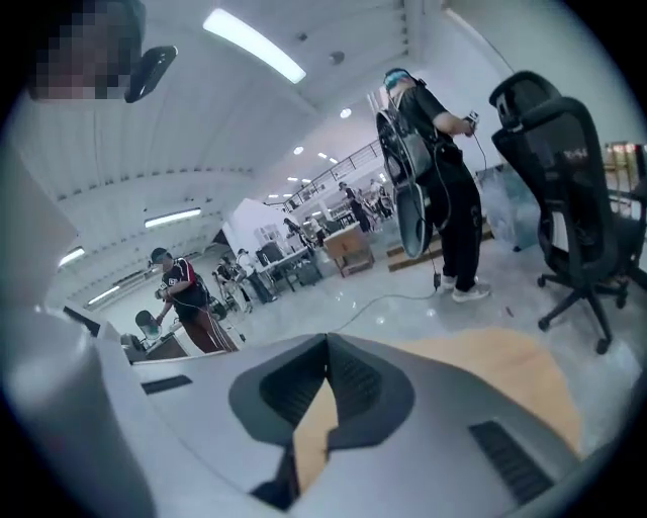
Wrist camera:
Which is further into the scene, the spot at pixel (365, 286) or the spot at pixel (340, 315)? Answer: the spot at pixel (365, 286)
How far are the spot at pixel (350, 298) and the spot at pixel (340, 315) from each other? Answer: 0.29 m
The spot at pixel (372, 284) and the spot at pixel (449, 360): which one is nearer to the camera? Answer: the spot at pixel (449, 360)
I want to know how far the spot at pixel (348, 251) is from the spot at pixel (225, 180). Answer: 2.62 m
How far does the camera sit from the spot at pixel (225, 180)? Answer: 2.37 m
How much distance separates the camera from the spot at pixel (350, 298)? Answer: 1.87 m
